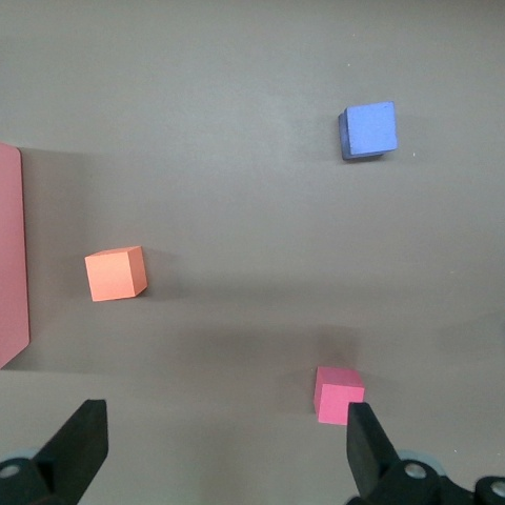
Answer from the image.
> my fingertips and the small sky-blue foam cube at (367, 125): how far apart? Answer in cm.
43.5
> If I want the fingers aimed exactly at the block at (117, 273), how do I shift them without going forward? Answer in cm. Count right and up as positive.
(-17.4, 0.8)
> How much farther forward along the gripper's axis is the block at (117, 273) than the fingertips? Answer in cm.
38.1
